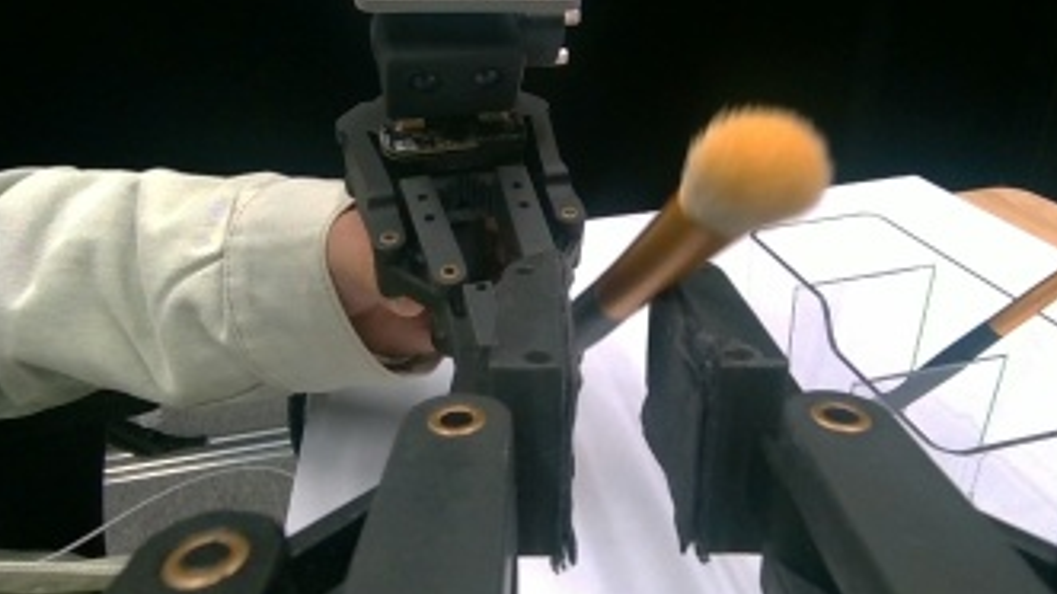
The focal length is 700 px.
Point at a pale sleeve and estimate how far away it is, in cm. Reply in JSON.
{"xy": [71, 282], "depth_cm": 30.8}
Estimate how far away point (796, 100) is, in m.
1.161
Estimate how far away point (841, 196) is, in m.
0.585
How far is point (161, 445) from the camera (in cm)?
154.7
